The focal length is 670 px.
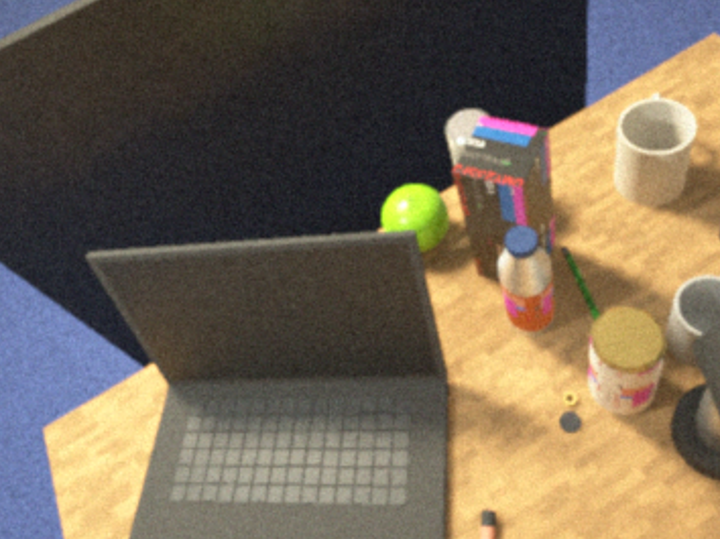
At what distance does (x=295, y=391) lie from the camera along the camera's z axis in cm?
78.7

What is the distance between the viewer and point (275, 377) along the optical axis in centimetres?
79.0

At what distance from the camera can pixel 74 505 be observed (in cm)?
80.5

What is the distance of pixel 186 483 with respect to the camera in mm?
768

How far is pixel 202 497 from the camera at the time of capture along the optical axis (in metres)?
0.753

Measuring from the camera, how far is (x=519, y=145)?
0.634 m

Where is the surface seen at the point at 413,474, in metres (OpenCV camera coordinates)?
(0.057, 0.210, 0.702)

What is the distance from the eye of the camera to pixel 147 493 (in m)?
0.774

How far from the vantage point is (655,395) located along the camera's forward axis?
68.5 cm

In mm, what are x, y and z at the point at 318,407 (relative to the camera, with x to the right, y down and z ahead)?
(-45, 154, 768)

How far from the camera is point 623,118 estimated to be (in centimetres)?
75.3

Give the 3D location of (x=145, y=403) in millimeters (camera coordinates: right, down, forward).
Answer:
(-260, 162, 848)
